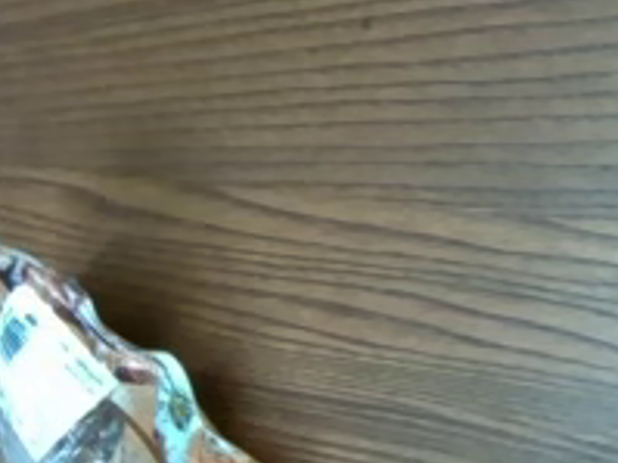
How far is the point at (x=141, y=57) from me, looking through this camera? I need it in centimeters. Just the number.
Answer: 43.4
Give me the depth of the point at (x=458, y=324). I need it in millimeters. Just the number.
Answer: 354
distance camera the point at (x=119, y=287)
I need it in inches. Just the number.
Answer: 16.9
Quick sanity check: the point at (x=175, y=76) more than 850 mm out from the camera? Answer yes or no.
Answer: no
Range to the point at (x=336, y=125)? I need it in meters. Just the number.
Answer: 0.385
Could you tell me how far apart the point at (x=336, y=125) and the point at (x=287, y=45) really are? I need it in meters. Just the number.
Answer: 0.040
